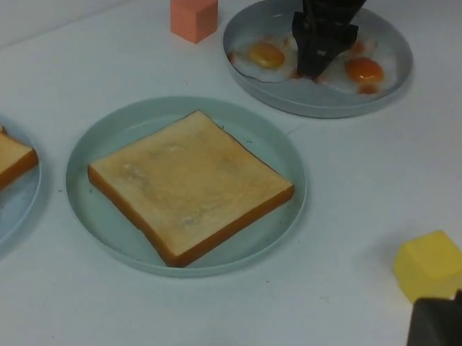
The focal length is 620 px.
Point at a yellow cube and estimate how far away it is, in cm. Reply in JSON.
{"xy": [431, 265], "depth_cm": 41.4}
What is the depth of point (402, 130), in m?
0.563
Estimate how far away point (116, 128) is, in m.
0.525
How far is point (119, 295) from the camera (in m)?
0.420
